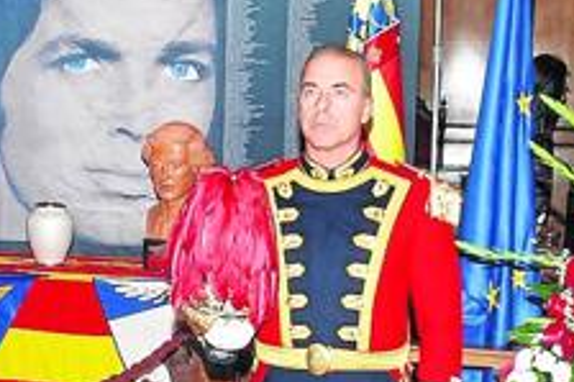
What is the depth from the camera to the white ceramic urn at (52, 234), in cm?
504.5
